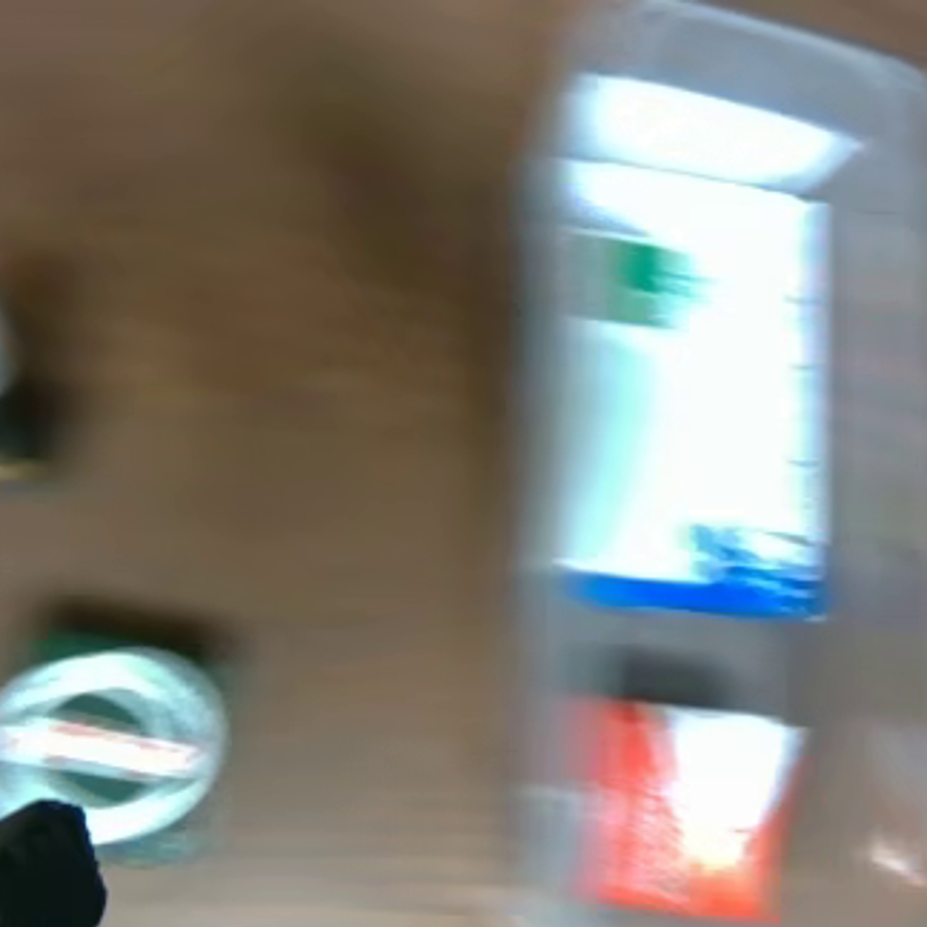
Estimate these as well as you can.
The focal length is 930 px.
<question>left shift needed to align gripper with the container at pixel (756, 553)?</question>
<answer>Nope.</answer>
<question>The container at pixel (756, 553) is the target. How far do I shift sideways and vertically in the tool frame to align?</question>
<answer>90 millimetres to the right and 92 millimetres down.</answer>
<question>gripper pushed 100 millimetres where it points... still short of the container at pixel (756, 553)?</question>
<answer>Yep.</answer>
